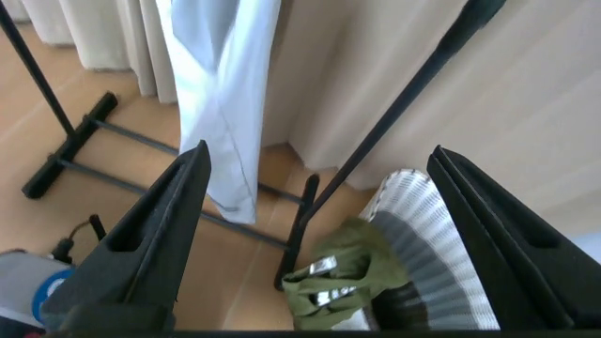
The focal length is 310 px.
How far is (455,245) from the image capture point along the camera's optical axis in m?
0.68

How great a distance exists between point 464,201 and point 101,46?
3.437ft

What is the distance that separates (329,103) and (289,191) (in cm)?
31.6

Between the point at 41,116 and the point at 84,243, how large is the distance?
1.377ft

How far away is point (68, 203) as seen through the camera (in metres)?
0.82

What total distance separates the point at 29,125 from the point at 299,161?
2.675 feet

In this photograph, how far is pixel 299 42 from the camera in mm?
743

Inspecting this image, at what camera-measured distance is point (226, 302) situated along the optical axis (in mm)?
812

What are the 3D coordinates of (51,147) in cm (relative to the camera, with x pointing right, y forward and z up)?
(-71.3, 86.9, 5.9)

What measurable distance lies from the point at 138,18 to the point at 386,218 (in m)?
0.84

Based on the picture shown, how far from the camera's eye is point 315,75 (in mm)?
827

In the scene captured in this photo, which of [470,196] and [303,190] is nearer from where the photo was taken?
[470,196]

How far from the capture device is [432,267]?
2.492 ft

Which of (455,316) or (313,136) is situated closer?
(455,316)

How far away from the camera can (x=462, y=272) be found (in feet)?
2.23

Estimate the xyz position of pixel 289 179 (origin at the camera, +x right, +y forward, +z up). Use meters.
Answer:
(-0.027, 1.025, -0.039)

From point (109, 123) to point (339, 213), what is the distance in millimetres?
784

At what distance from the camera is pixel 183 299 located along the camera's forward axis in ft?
2.59

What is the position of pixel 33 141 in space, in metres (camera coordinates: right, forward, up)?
(-0.760, 0.863, 0.077)

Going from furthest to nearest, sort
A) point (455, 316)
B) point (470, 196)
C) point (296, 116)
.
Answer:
point (296, 116), point (455, 316), point (470, 196)

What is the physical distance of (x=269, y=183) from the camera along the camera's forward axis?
1.00m

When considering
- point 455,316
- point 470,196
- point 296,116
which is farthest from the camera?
point 296,116

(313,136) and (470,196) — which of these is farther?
(313,136)
